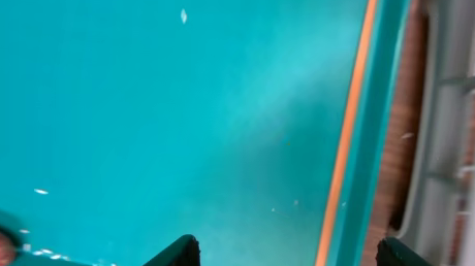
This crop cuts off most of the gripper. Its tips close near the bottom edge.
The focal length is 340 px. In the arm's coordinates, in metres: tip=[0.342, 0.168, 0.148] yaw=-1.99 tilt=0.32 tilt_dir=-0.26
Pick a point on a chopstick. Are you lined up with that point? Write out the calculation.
Chopstick: at (369, 18)
Spot straight below the gripper: (299, 157)
Offset right in the picture: about 0.047 m
Offset up in the picture: about 0.099 m
Picture right, in the arm's axes = (cos(yaw), sin(yaw)) = (cos(-1.99), sin(-1.99)) = (-0.407, -0.913)
Picture up, in the arm's axes = (-sin(yaw), cos(yaw)) = (0.913, -0.407)
Move = offset right * picture right + offset up * picture up = 0.047 * (-0.407, -0.913) + 0.099 * (0.913, -0.407) = (0.071, -0.083) m
Goal = tip + move = (0.342, 0.168) + (0.071, -0.083) = (0.413, 0.085) m
Distance to move = sqrt(0.071^2 + (-0.083)^2) = 0.109 m
Lined up (within 0.02 m)? 0.109 >= 0.02, so no
